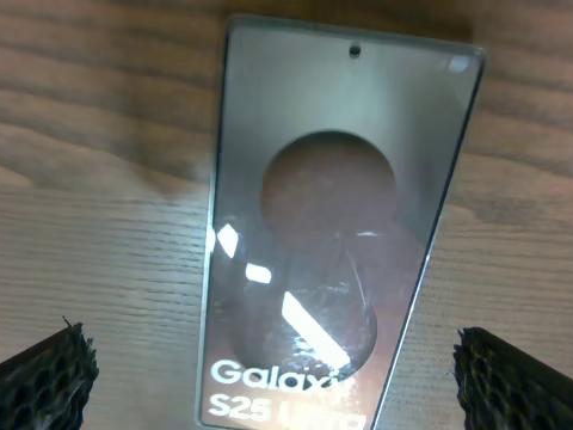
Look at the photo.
Q: Please determine whether the point at column 424, row 343 is closer to the camera than the point at column 278, row 231.
A: No.
Q: Check whether the distance from the camera to the point at column 445, row 303 exceeds 83 mm.
A: Yes.
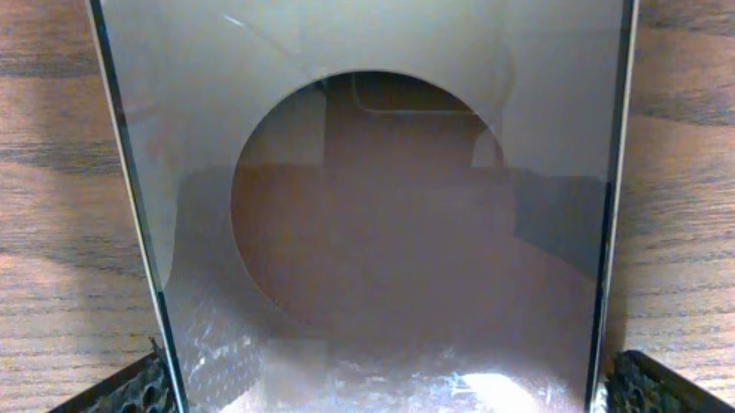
Q: Check whether the distance from the camera to the point at column 236, row 228 exceeds 51 mm.
A: Yes.
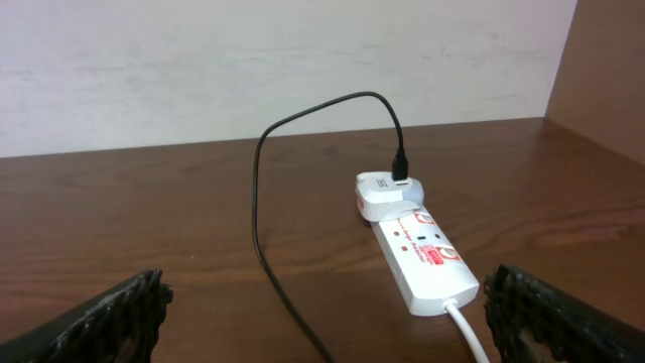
Q: Check whether the distance from the camera to the point at column 108, row 195 exceeds 950 mm.
A: No.
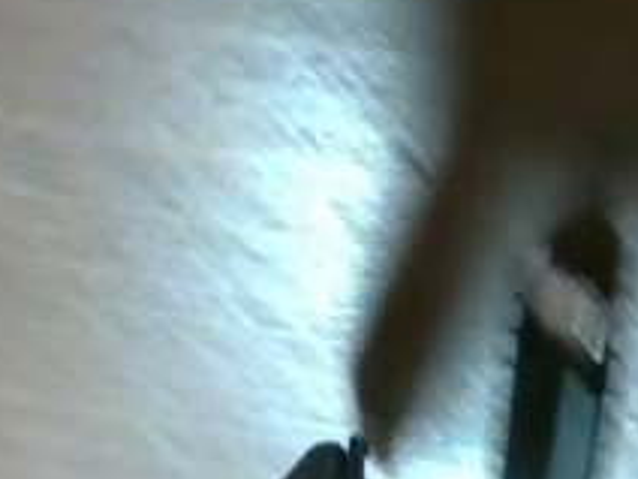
Q: Check whether the distance from the camera to the point at column 356, row 1 exceeds 100 mm.
A: No.
